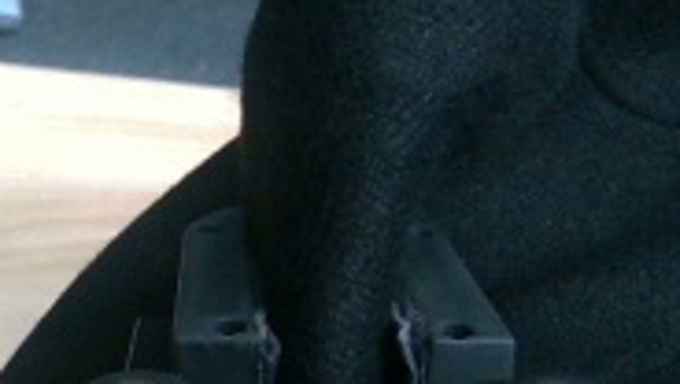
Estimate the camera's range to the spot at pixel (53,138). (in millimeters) around 407 millimeters
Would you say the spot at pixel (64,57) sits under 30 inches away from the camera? no
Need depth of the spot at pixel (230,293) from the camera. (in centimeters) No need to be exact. around 9 centimeters
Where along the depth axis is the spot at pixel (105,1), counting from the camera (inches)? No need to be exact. around 61 inches
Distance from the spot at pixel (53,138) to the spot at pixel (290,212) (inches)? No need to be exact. around 14 inches
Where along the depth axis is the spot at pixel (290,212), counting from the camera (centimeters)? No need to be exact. around 9 centimeters
